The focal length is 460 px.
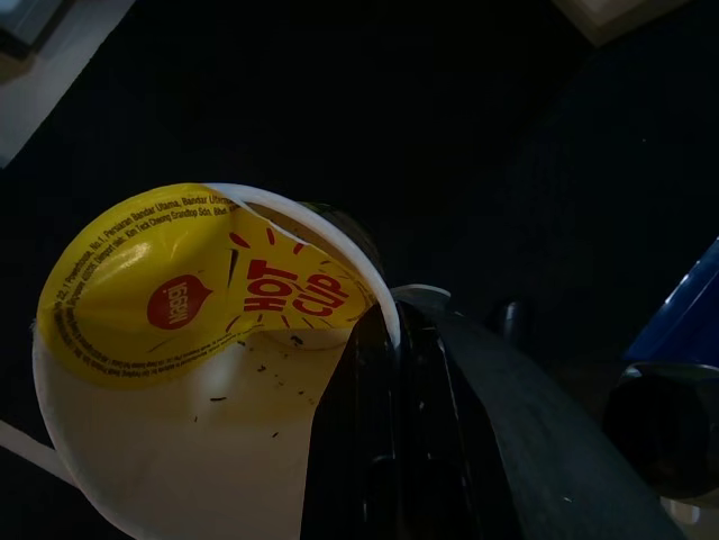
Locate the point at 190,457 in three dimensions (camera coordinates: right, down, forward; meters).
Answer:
(-0.045, 0.050, 0.120)

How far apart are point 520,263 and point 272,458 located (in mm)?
585

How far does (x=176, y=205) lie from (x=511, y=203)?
61.8 cm

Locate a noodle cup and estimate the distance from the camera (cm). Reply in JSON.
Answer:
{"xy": [180, 371], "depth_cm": 12.3}

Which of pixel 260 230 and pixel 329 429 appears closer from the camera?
pixel 329 429

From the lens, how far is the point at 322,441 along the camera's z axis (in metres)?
0.067

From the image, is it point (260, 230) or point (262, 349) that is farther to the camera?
point (262, 349)

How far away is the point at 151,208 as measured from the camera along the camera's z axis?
8.8 centimetres

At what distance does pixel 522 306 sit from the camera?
661 mm

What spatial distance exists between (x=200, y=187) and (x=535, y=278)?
0.632 meters

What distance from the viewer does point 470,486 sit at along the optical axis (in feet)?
0.199

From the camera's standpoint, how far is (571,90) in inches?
25.45

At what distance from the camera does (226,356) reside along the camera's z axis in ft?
0.447

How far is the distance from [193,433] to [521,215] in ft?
1.986

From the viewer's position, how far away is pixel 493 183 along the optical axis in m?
0.648

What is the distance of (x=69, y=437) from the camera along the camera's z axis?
0.093 metres

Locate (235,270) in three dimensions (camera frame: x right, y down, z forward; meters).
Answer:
(-0.030, 0.000, 0.109)

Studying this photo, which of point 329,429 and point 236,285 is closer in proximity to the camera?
point 329,429
